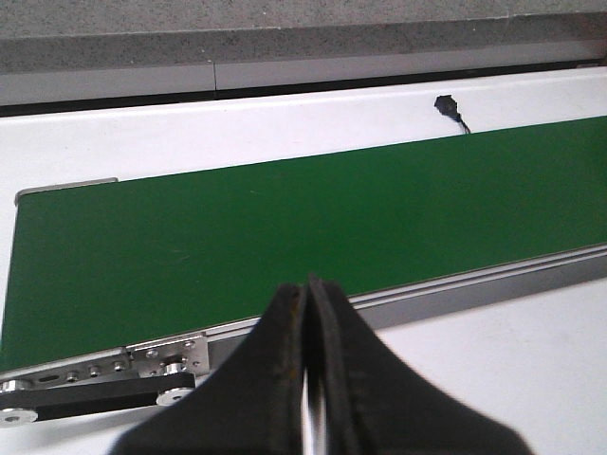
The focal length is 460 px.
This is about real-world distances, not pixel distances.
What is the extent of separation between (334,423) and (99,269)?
314 mm

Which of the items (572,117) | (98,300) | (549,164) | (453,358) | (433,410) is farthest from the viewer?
(572,117)

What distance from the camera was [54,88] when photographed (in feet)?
1.722

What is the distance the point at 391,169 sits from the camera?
1.410ft

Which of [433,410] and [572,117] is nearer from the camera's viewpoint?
[433,410]

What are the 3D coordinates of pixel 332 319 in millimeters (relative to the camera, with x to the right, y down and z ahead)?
(6, 23, 94)

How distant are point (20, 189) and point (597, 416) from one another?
556 millimetres

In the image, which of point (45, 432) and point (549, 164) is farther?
point (549, 164)

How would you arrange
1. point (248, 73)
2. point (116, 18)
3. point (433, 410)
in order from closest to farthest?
point (433, 410), point (116, 18), point (248, 73)

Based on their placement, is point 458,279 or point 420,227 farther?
point 420,227

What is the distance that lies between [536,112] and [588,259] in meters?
0.285

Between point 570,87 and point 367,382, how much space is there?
723 mm

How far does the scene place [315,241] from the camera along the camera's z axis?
37.2 cm

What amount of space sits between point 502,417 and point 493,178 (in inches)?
7.98

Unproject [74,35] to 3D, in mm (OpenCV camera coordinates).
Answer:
(-233, -173, 476)

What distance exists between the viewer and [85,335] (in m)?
0.310

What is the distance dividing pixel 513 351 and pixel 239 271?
244mm

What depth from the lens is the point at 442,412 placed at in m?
0.063

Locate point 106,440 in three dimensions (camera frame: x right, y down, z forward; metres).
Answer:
(-0.140, 0.166, 0.332)

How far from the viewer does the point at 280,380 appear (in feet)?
0.235

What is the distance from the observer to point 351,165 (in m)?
0.429

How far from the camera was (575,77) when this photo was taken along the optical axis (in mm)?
682

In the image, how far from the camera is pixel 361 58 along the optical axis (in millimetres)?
588
